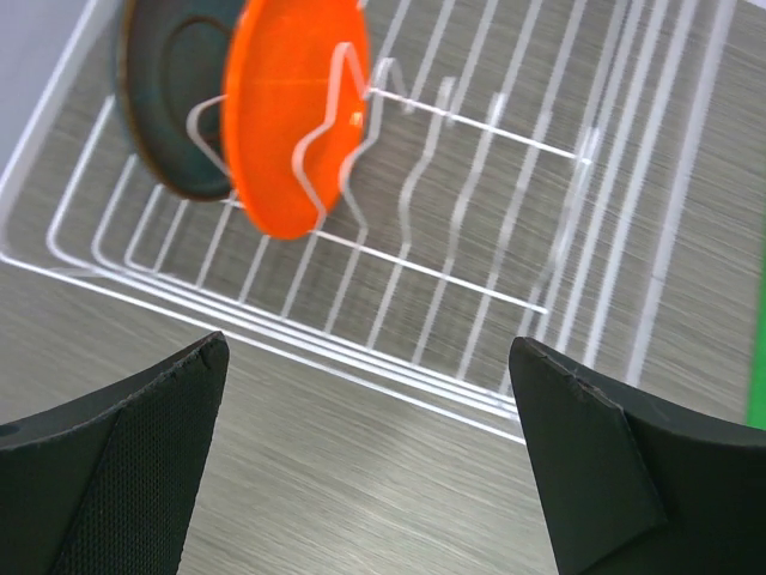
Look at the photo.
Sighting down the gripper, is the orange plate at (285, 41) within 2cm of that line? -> no
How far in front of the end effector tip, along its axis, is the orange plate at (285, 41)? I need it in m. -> 0.172m in the pointing direction.
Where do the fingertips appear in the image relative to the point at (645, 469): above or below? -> The fingertips appear above the point at (645, 469) in the image.
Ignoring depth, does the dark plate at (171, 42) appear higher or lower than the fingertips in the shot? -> In the shot, the dark plate at (171, 42) appears higher than the fingertips.
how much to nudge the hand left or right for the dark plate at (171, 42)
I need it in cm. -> Just about 10.4cm left.
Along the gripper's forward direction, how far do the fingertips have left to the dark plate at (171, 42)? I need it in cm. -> The dark plate at (171, 42): 16.9cm.
